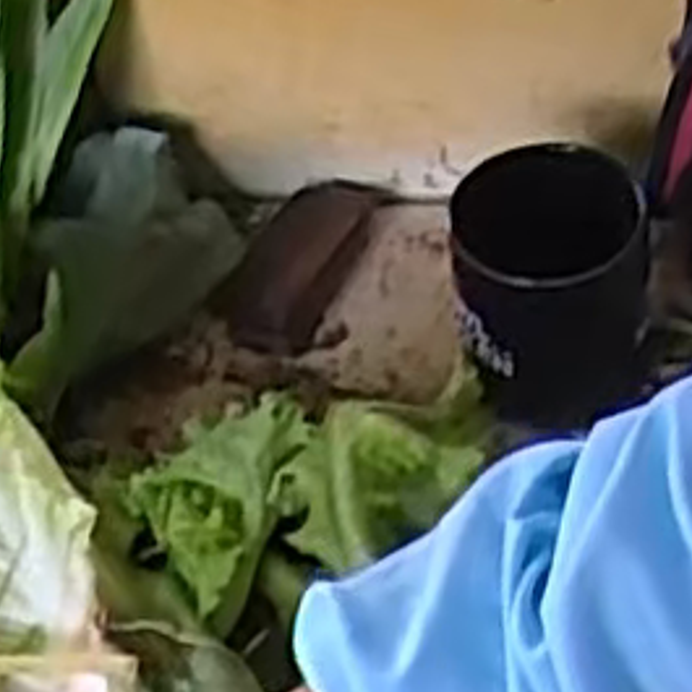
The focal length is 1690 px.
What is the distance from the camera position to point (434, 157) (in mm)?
797

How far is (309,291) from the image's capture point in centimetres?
77.5

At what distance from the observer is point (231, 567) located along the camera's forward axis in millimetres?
647

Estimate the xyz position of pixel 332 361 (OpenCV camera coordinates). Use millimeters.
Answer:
(-5, 7, 759)

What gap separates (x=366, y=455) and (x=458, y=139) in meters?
0.199

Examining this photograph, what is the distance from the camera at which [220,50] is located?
0.767m

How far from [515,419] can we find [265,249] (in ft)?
0.511

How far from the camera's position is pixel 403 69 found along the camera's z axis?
2.491 ft

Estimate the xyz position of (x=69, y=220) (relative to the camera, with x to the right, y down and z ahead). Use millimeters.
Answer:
(-121, -54, 771)

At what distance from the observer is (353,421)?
2.136ft

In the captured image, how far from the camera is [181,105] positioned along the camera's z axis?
795mm

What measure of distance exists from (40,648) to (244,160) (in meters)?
0.265

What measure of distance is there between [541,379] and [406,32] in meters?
0.163

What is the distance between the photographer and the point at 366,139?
31.34 inches

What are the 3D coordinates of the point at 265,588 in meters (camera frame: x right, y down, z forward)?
(-0.032, 0.096, 0.669)

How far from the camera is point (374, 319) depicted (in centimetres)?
77.1
